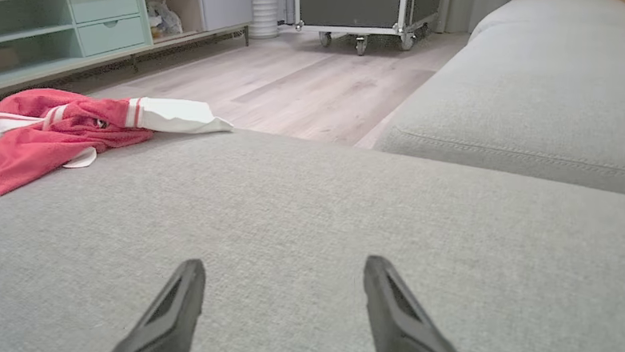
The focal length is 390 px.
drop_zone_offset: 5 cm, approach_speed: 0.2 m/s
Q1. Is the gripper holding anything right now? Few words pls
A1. No, nothing between the fingers

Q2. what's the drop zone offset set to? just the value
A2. 5 cm

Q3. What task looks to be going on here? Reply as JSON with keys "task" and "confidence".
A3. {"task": "picking up or folding a piece of fabric on the sofa", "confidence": "low"}

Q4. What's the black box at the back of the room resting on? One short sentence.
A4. The black box is on a metal frame with caster wheels.

Q5. checking depth order, the point at x=504, y=118 or the point at x=37, y=104 nearer the camera?
A5. the point at x=37, y=104

